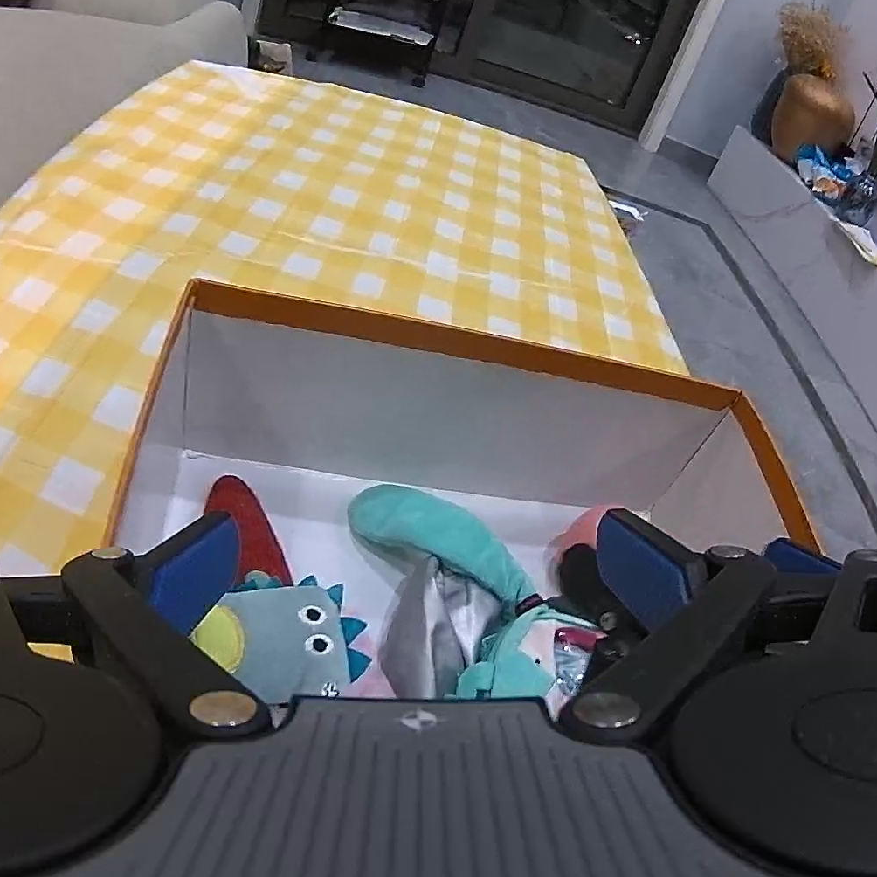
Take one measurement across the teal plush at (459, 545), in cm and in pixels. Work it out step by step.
Physical size ≈ 9.5 cm
Edge pixels: (355, 498), (528, 576)
Size in the image = √((528 − 355)² + (576 − 498)²) = 190 px
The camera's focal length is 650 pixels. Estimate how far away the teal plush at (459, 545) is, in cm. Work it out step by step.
Depth = focal length × physical size ÷ size in the image = 650 × 9.5 ÷ 190 = 32.5 cm
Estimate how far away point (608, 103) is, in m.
2.523
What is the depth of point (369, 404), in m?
0.316
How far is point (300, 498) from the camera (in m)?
0.331
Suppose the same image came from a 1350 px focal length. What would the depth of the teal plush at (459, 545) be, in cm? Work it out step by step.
Depth = focal length × physical size ÷ size in the image = 1350 × 9.5 ÷ 190 = 67.5 cm
